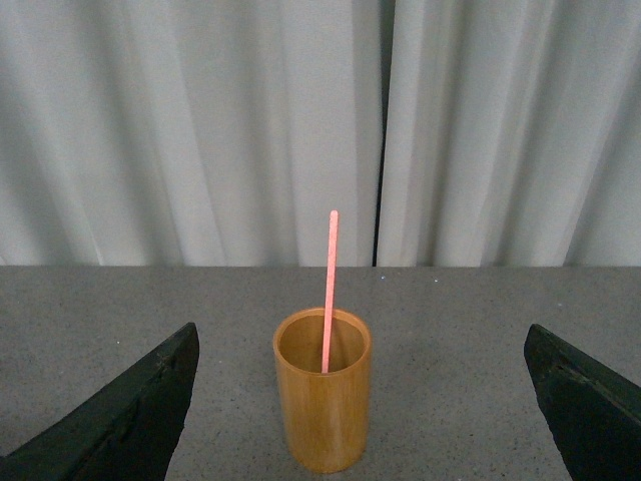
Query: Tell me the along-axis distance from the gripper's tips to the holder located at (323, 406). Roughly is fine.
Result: Around 13 cm
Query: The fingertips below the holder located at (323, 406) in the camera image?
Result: No
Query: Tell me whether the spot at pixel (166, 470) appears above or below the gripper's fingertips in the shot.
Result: Below
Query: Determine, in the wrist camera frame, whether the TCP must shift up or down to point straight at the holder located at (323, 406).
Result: Down
